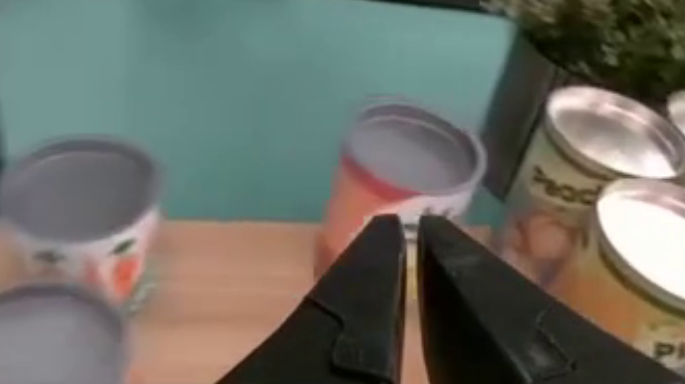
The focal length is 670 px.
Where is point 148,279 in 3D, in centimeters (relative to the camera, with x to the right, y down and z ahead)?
(-8.5, 3.8, 30.5)

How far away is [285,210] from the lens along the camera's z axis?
430 mm

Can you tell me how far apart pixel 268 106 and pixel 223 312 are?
0.223 m

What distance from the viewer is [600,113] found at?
0.321 metres

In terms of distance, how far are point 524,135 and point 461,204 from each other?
177 millimetres

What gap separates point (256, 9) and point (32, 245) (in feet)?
1.312

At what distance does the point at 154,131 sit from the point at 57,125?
6.2 centimetres

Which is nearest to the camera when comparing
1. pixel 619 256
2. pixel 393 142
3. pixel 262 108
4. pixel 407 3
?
pixel 619 256

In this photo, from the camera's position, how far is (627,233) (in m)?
0.254

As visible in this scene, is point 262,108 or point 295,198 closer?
point 295,198

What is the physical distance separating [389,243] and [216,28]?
1.698 feet

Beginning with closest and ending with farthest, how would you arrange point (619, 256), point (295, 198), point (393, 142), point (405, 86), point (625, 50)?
point (619, 256)
point (393, 142)
point (625, 50)
point (295, 198)
point (405, 86)

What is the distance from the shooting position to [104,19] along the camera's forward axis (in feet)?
1.805

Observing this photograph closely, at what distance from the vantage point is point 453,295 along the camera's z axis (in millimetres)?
80

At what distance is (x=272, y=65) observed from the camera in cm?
54.8

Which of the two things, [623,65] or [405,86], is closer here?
[623,65]

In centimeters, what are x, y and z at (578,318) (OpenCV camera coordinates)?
(2.5, 1.3, 7.2)

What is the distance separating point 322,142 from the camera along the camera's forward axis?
19.19 inches

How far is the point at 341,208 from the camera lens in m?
0.303

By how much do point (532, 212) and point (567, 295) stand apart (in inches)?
2.37

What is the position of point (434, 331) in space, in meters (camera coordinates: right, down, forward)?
(0.012, 0.018, 0.091)

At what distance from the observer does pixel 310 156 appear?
18.60 inches
